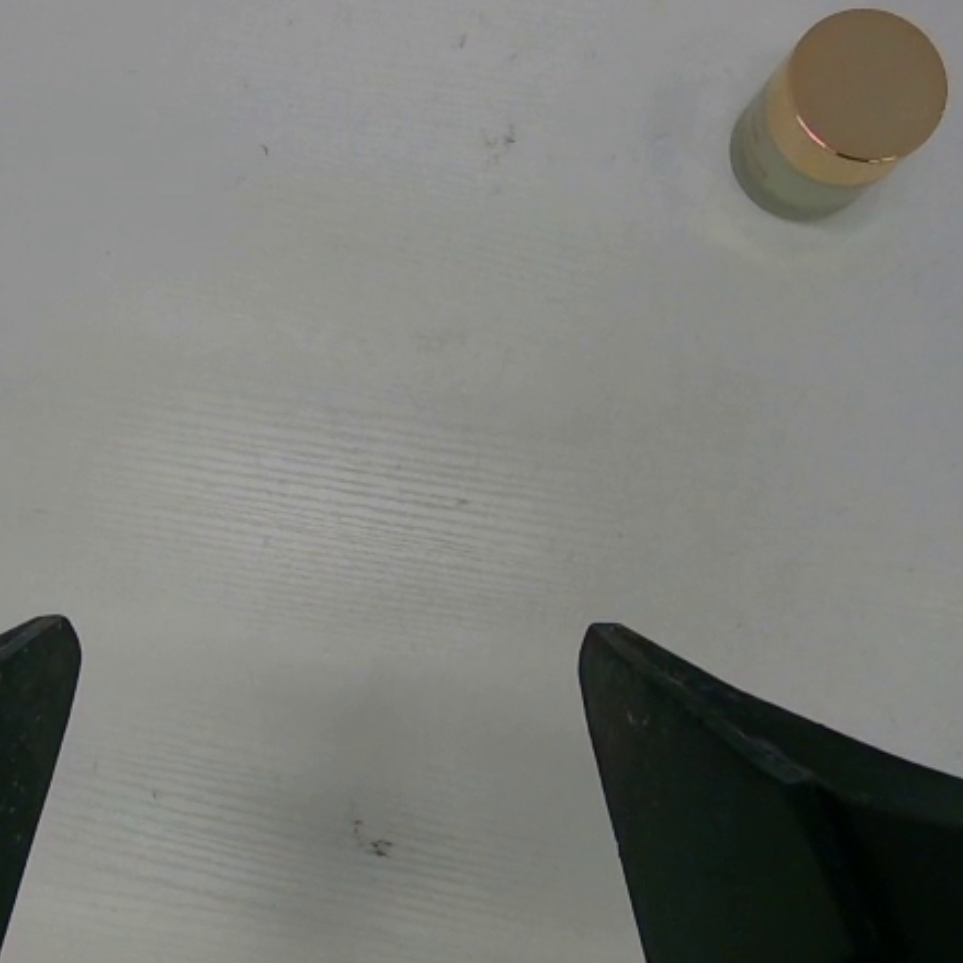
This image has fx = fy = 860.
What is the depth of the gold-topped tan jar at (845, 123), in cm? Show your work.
Real size: about 5.2 cm
Opposite edges: (784, 62), (892, 170)
Apparent size = sqrt((892 - 784)^2 + (170 - 62)^2) = 153 px
Depth = focal length * real size / apparent size = 860 * 5.2 / 153 = 29.2 cm
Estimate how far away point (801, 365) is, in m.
0.324
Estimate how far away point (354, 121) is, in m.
0.332
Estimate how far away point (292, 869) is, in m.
0.308
